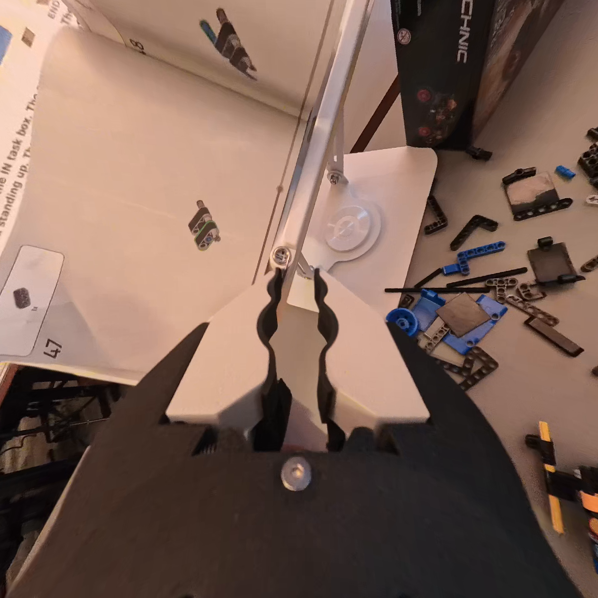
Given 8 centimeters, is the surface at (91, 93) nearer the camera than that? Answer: no
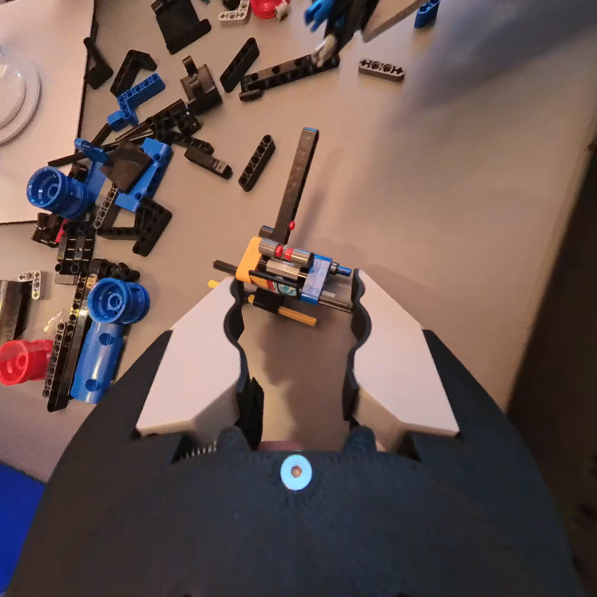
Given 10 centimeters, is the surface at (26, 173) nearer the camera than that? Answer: no
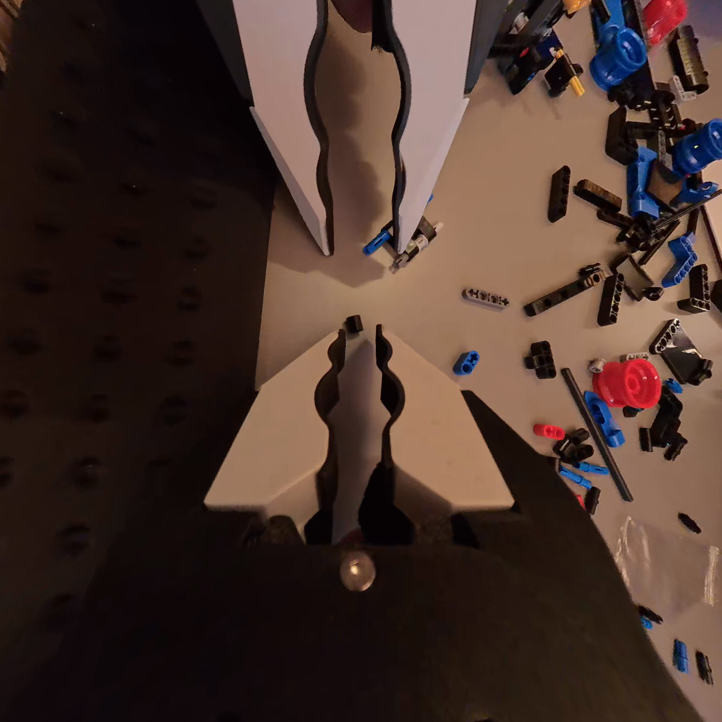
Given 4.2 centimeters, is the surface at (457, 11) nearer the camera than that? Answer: no
